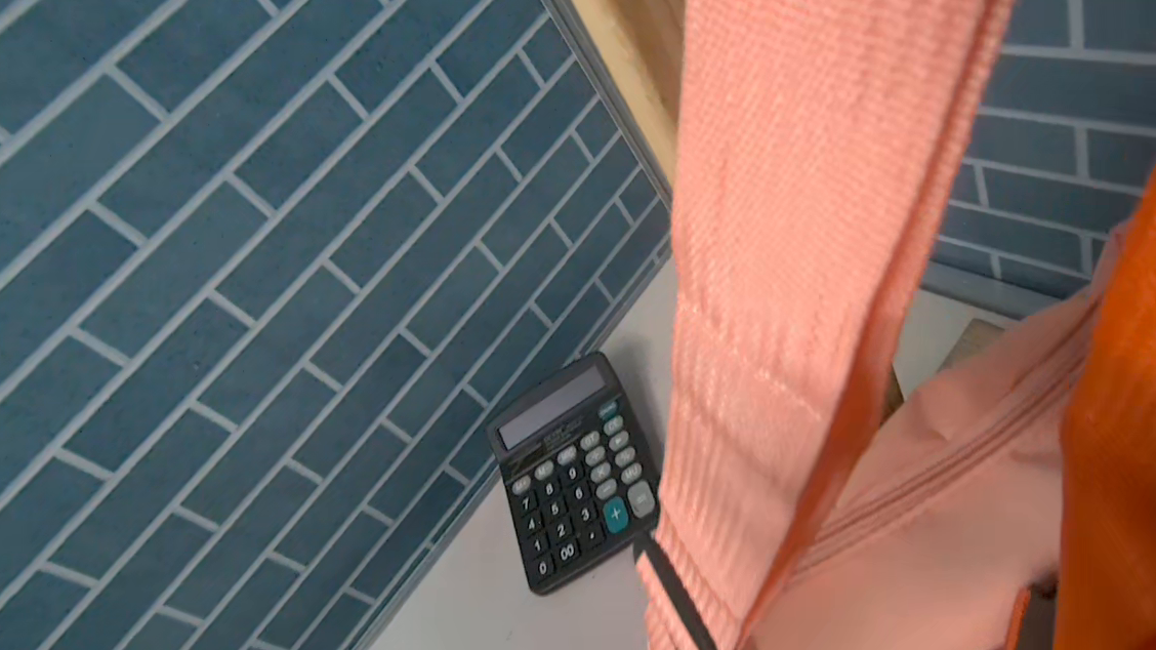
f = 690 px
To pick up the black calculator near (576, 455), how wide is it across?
116 mm

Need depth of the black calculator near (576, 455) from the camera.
527 mm

